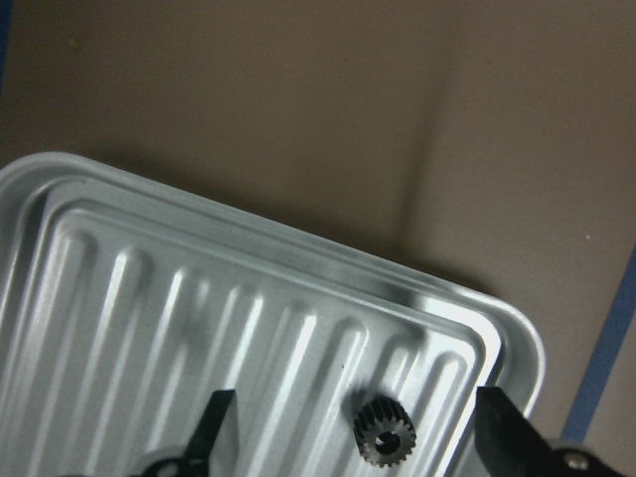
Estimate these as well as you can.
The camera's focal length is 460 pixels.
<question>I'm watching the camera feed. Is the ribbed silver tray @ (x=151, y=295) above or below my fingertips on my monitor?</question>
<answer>above</answer>
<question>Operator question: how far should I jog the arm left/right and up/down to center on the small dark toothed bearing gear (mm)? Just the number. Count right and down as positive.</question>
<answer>[+10, +7]</answer>
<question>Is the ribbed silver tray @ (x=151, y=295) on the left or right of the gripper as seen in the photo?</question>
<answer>left</answer>
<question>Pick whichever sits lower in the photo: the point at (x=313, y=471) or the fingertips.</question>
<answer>the point at (x=313, y=471)</answer>
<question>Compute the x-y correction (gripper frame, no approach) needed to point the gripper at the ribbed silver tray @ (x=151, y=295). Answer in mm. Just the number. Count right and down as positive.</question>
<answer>[-72, -38]</answer>
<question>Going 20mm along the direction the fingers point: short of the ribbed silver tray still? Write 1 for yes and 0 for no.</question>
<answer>0</answer>
